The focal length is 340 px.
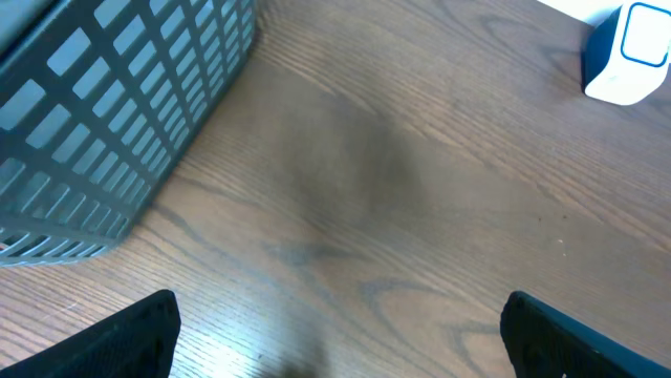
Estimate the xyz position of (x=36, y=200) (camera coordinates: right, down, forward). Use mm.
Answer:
(-181, 6, 201)

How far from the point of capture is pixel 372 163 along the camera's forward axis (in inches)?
17.21

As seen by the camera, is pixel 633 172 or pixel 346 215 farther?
pixel 633 172

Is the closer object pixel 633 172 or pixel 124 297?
pixel 124 297

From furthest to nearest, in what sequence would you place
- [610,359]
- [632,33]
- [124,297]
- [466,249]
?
[632,33], [466,249], [124,297], [610,359]

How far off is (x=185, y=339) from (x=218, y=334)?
3.3 cm

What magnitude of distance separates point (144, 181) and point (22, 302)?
0.577 ft

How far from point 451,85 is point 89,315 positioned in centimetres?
52.3

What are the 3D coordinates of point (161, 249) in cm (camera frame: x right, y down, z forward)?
(-19.3, 6.6, 37.0)

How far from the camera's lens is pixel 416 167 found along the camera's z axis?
0.44m

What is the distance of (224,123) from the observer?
42.4 cm

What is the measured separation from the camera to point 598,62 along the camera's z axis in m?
0.50

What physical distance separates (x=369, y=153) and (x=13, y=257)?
1.138ft

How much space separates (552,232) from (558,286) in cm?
6.8

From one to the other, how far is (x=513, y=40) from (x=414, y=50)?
17.3 cm

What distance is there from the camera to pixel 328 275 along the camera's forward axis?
0.39m

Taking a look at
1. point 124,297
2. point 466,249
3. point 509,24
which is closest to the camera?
point 124,297

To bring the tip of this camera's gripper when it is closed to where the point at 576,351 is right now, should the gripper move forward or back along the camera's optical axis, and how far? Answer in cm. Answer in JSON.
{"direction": "back", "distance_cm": 2.7}

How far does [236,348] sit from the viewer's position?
35.2cm

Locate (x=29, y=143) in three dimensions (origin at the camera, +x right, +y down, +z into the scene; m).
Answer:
(-0.162, -0.024, 0.177)

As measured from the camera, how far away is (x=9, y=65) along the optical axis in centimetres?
13.5

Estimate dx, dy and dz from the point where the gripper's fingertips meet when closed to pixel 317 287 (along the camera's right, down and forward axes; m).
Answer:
(-0.023, 0.076, 0.286)

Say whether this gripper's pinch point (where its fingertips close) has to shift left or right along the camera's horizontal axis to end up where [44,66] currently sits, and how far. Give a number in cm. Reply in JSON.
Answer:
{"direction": "left", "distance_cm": 14.1}

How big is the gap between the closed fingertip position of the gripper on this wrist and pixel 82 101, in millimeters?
197

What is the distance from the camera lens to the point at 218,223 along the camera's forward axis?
1.269 feet

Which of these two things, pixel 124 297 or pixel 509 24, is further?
pixel 509 24

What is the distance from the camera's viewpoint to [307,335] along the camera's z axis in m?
0.36
